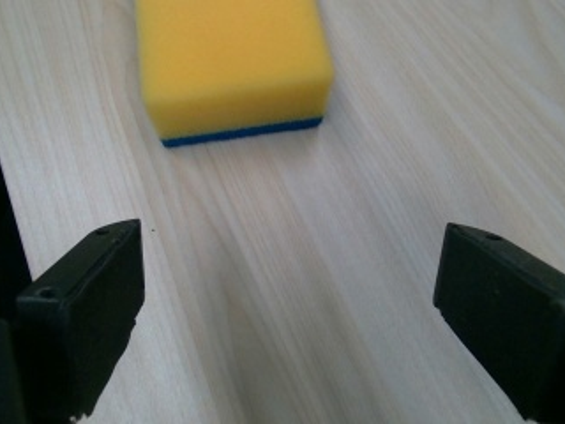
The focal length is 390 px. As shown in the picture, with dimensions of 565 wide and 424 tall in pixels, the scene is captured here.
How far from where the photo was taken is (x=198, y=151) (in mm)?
161

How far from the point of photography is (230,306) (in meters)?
0.144

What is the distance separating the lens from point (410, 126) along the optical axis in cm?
17.0

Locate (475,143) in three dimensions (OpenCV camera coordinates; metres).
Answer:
(0.082, -0.029, 0.169)

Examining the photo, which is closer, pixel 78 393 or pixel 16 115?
pixel 78 393

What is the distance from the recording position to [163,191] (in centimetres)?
15.5

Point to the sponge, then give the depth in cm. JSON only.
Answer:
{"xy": [232, 66], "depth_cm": 13.5}

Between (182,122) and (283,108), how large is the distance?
0.039m

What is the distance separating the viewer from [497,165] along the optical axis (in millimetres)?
166

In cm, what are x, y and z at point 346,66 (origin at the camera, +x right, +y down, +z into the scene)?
(2.9, -6.7, 17.8)

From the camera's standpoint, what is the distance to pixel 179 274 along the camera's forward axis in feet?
0.481

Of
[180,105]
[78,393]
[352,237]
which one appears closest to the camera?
[78,393]

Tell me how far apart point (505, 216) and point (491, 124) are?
0.135 feet

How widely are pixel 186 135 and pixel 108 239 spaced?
8.0 cm

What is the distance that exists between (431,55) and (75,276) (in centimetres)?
17.7

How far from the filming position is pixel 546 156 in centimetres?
16.9

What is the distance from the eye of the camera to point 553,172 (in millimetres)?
167

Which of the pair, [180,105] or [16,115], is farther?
[16,115]
